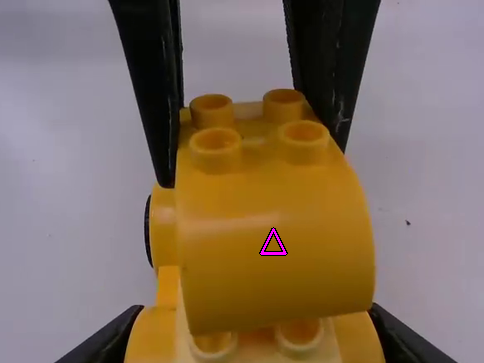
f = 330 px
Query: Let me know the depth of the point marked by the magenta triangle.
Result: ~5.3 centimetres
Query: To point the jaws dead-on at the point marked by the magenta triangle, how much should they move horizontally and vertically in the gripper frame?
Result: 0.3 centimetres to the right / 4.4 centimetres up
